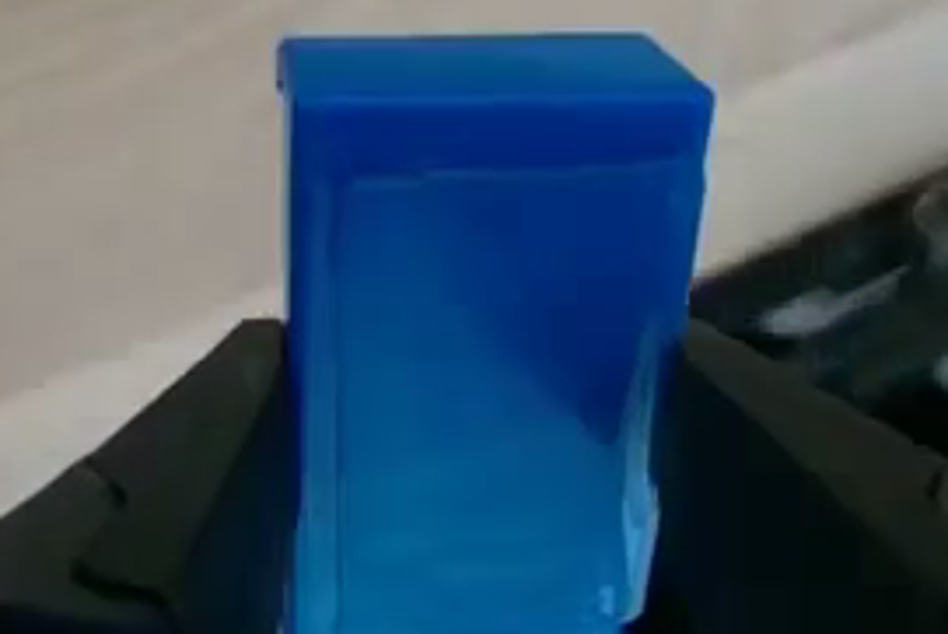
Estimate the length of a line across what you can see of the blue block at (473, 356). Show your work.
True span ~ 3.2 cm
Edges: (291, 359), (666, 354)
Span in the image = sqrt((666 - 291)**2 + (359 - 354)**2) = 375 px
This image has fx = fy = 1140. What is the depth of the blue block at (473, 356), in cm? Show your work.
Distance = focal length * true span / span in the image = 1140 * 3.2 / 375 = 9.7 cm
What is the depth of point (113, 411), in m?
0.24
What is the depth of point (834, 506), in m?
0.07
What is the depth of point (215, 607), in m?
0.07
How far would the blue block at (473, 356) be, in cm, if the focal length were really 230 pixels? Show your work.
Distance = focal length * true span / span in the image = 230 * 3.2 / 375 = 2.0 cm
